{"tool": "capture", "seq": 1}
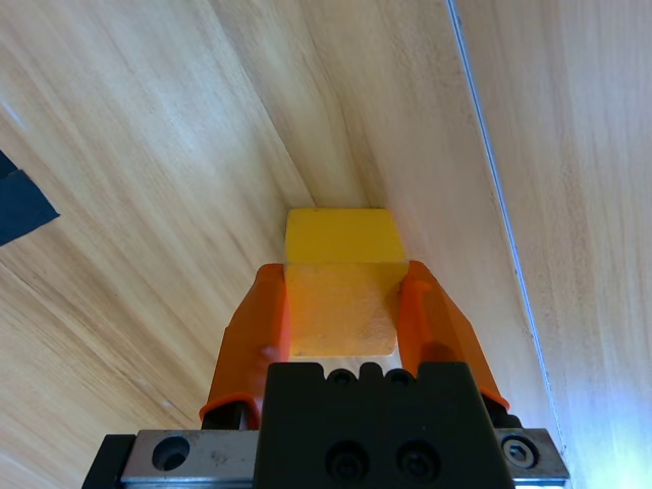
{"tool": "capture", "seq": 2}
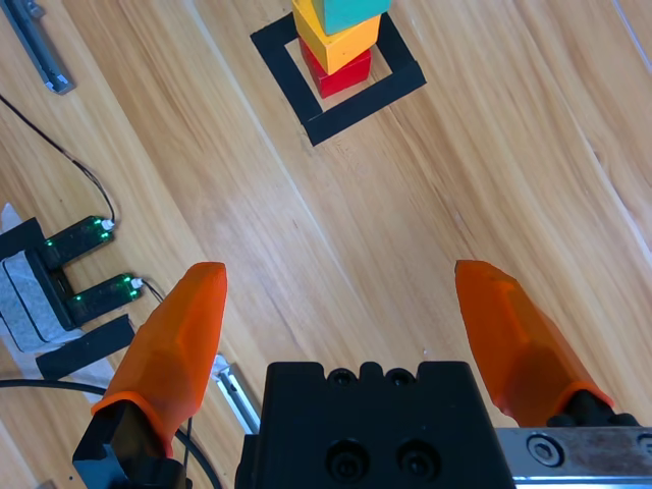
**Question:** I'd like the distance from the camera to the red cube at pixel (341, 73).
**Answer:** about 285 millimeters

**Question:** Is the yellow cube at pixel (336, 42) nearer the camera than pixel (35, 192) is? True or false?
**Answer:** true

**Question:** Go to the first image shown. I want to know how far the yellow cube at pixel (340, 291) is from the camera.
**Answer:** about 132 millimeters

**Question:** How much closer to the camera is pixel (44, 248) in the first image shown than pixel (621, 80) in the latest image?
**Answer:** 153 millimeters

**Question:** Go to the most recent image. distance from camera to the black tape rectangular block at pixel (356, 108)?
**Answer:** about 315 millimeters

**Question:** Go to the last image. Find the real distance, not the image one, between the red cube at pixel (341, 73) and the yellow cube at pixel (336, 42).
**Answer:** about 46 millimeters

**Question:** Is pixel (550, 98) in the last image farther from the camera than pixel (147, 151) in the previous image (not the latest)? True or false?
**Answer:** true

